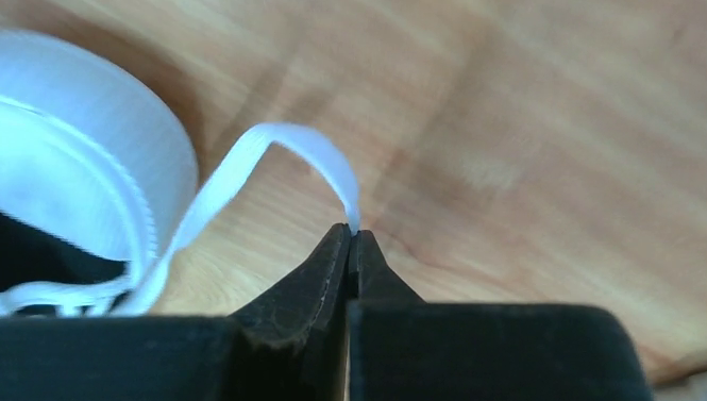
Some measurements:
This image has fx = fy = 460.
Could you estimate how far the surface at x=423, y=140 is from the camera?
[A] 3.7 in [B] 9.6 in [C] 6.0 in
C

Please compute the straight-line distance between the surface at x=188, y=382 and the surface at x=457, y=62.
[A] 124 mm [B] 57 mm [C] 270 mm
A

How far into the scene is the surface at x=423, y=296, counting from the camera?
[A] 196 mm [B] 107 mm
A

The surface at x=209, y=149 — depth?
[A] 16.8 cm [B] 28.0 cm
A

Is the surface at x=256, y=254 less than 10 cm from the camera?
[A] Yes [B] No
B

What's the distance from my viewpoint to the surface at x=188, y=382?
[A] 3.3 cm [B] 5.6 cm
A

